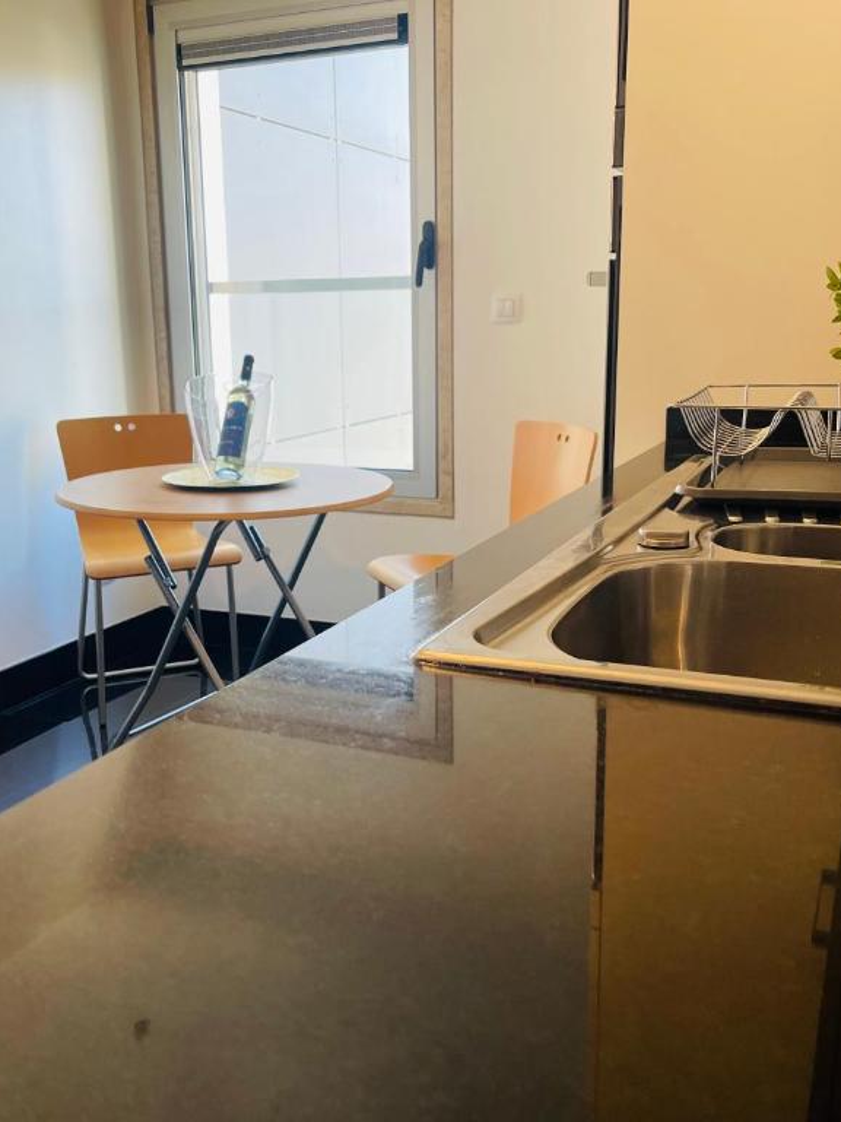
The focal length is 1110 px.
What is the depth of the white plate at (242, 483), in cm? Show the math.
Endpoints: (161, 478), (295, 480)
True size ≈ 34.9 cm
Size in pixels = sqrt((295 - 161)^2 + (480 - 478)^2) = 134 px
Distance from the camera = focal length * true size / size in pixels = 1110 * 34.9 / 134 = 289.1 cm
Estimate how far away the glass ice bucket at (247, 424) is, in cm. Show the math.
Endpoints: (240, 360), (240, 481)
True size ≈ 31.9 cm
Size in pixels = 481 - 360 = 121 px
Distance from the camera = focal length * true size / size in pixels = 1110 * 31.9 / 121 = 292.6 cm
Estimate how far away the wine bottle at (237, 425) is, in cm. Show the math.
Endpoints: (246, 354), (227, 478)
True size ≈ 32.9 cm
Size in pixels = sqrt((246 - 227)^2 + (478 - 354)^2) = 125 px
Distance from the camera = focal length * true size / size in pixels = 1110 * 32.9 / 125 = 292.2 cm
